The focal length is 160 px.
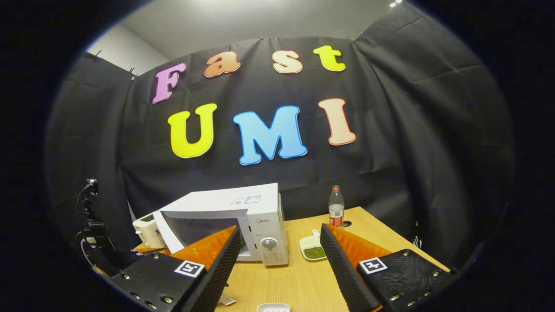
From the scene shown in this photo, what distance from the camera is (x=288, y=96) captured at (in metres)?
0.828

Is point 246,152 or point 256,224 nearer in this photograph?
point 256,224

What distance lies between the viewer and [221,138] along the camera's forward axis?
2.647 feet

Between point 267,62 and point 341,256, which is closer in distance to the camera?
point 341,256

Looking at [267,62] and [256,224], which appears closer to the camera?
[256,224]

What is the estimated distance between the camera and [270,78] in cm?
83.6

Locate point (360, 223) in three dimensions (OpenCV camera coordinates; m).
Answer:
(0.362, 0.328, 0.562)

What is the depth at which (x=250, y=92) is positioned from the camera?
827 millimetres

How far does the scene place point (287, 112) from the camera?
2.690 feet

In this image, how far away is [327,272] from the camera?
314 mm

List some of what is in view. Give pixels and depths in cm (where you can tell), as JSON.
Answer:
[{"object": "table", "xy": [301, 287]}, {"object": "food dish", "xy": [313, 250], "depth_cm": 43.5}, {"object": "microwave", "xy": [256, 218], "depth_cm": 36.2}]

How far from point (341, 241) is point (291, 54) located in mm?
1127

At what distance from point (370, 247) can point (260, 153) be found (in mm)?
749

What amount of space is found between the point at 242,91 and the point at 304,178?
2.124 ft

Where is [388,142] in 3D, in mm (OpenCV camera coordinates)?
(645, -97, 756)

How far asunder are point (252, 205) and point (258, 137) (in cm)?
47.3

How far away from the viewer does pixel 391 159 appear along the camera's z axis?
0.746 m

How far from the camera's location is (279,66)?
846 mm
